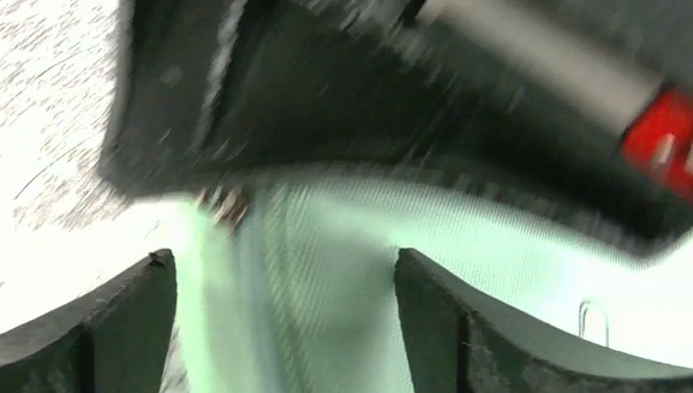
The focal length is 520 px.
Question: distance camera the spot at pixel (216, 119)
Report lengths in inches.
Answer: 4.2 in

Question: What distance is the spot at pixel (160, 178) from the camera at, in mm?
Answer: 120 mm

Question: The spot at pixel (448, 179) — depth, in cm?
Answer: 8.6 cm

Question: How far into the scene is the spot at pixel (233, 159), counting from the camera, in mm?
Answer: 109 mm

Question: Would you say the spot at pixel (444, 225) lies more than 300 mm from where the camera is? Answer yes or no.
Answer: no

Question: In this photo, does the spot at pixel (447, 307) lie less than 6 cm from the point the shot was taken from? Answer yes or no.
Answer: no

